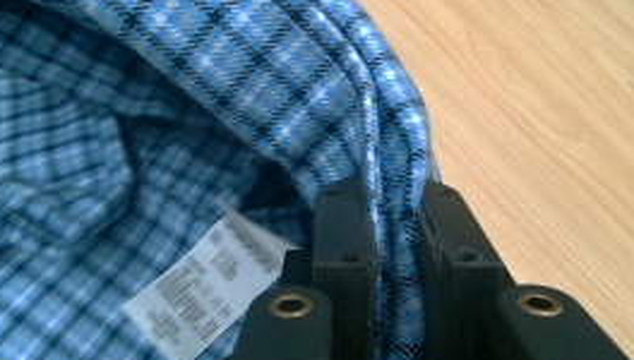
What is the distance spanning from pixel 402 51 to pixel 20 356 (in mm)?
192

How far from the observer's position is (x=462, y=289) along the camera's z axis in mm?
76

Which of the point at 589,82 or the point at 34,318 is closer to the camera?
the point at 34,318

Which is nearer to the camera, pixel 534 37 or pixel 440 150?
pixel 440 150

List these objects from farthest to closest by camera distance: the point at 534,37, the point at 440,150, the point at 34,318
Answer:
the point at 534,37, the point at 440,150, the point at 34,318

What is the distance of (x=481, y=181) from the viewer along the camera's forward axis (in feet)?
0.708

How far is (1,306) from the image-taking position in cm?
14.5

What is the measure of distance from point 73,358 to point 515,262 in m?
0.154

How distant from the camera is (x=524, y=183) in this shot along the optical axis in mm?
220

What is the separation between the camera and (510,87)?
248mm

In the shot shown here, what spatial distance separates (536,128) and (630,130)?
0.054m

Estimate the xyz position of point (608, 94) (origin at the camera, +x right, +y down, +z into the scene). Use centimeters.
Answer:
(14.9, -4.4, 26.0)

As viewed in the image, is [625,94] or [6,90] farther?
[625,94]

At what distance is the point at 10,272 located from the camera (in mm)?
151

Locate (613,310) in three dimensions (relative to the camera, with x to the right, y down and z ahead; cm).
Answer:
(11.5, 5.1, 19.7)

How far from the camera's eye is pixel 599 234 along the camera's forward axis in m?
0.214

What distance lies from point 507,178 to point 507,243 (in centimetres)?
3.1

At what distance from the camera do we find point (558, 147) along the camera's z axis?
234 millimetres

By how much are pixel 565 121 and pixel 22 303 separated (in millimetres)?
231

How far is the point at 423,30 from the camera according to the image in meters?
0.257

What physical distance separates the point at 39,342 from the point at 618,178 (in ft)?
0.771

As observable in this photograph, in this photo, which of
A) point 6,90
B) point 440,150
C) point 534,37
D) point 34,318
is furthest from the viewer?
point 534,37

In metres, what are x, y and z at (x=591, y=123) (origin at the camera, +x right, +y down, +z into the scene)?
(0.133, -0.027, 0.247)
